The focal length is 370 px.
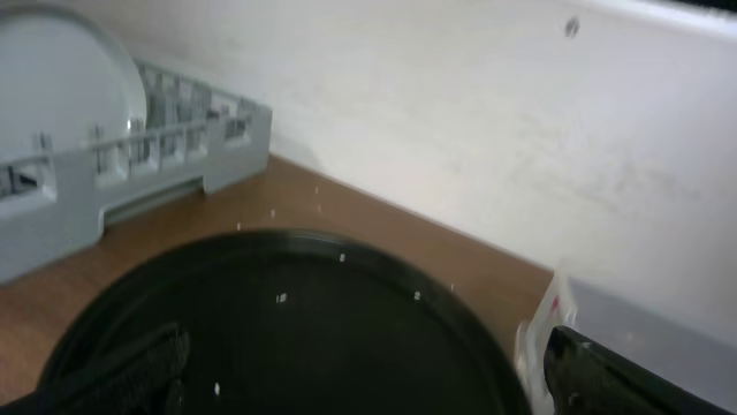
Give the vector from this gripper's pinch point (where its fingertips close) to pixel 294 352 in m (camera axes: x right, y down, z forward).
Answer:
(-0.061, 0.091, 0.226)

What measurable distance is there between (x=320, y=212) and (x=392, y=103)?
21.7 centimetres

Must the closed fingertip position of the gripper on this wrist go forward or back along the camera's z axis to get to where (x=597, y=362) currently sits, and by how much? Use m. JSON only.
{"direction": "back", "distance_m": 0.021}

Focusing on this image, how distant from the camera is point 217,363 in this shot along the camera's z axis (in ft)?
0.96

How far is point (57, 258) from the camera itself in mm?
343

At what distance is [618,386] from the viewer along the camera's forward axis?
0.07 m

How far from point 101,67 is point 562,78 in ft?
1.96

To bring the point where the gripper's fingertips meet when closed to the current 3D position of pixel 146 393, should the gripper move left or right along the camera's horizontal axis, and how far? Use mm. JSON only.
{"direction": "left", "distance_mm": 46}

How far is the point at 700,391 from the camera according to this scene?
390 millimetres

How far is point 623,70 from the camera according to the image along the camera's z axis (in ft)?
1.62

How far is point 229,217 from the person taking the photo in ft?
1.59

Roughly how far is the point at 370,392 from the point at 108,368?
0.891 ft

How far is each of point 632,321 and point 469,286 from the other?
0.26 meters

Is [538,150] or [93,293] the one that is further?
[538,150]

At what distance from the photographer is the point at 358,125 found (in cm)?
64.8

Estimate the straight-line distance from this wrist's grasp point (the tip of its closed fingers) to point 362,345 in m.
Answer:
0.27

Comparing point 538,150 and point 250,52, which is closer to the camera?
point 538,150

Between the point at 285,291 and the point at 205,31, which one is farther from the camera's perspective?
the point at 205,31

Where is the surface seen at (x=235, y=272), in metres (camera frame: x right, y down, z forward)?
(-0.136, 0.069, 0.391)

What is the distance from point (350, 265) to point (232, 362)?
0.620 feet

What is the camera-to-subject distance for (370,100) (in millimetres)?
629

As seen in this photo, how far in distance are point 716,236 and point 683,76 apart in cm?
22.7

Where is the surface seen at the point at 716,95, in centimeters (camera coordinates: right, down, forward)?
(44.6, -14.1, 47.0)

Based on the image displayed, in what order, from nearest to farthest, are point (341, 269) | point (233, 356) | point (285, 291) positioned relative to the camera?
point (233, 356), point (285, 291), point (341, 269)

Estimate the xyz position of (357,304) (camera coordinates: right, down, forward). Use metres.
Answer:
(-0.008, 0.104, 0.396)

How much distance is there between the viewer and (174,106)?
2.187 feet

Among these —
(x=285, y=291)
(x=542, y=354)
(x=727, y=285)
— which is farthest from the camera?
(x=727, y=285)
